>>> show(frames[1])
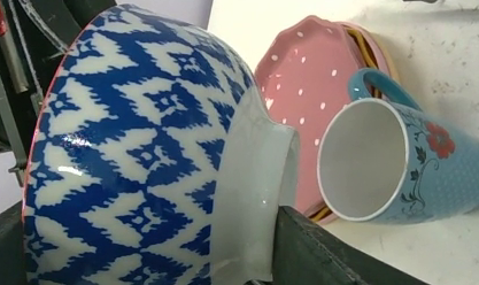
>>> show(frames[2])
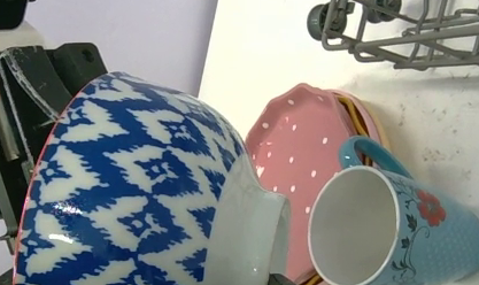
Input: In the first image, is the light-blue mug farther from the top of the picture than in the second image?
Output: No.
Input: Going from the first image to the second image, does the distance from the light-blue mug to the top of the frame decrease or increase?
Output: Increase.
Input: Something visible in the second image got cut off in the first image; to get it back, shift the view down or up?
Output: Up.
